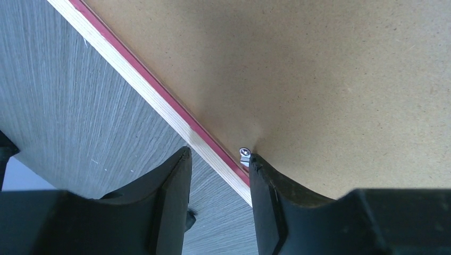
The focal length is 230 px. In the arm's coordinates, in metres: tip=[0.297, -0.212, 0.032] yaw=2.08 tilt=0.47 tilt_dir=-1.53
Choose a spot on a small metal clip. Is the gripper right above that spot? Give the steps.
Small metal clip: at (244, 151)
Going straight down, the gripper lands at: (220, 156)
Error right in the picture ≈ 0.015 m
Error up in the picture ≈ 0.005 m
Picture right, in the arm's axes = (cos(yaw), sin(yaw)) = (cos(2.08), sin(2.08)) = (-0.487, 0.873)
Picture up, in the arm's axes = (-sin(yaw), cos(yaw)) = (-0.873, -0.487)
Move = error right · picture right + error up · picture up = 0.015 · (-0.487, 0.873) + 0.005 · (-0.873, -0.487) = (-0.012, 0.011) m
Goal = tip + move = (0.297, -0.212) + (-0.012, 0.011) = (0.285, -0.201) m
Length of the move = √((-0.012)² + 0.011²) = 0.016 m
Lined up (within 0.02 m)? 0.016 < 0.02, so yes
